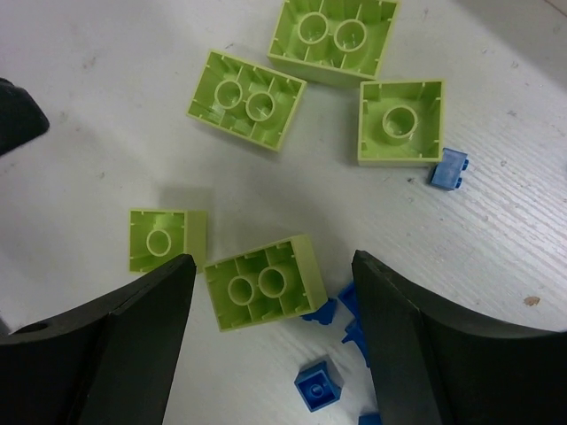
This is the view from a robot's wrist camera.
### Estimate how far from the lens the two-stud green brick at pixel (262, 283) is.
149 mm

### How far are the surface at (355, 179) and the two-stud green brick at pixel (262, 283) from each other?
63 mm

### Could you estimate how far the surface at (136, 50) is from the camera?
188 mm

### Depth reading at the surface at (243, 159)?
174 mm

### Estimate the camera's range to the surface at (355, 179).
161 mm

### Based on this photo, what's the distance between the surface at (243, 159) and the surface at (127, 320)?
105 mm

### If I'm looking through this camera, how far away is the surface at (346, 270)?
163 mm

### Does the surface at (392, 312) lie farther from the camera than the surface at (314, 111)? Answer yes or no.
No

